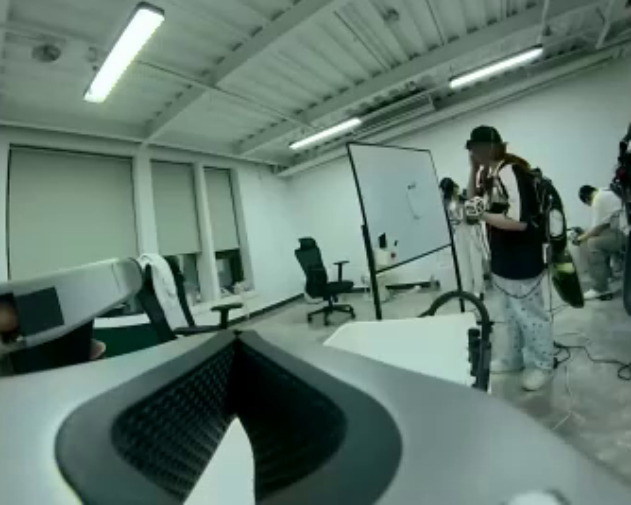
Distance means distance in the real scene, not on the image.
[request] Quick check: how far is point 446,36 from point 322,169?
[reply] ~2.96 metres
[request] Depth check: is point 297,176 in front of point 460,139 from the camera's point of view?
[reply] No.
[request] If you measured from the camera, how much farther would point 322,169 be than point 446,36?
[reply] Around 2.53 metres, I think.
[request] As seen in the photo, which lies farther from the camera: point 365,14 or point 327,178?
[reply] I think point 327,178.
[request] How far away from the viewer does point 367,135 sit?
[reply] I'd estimate 4.27 metres.
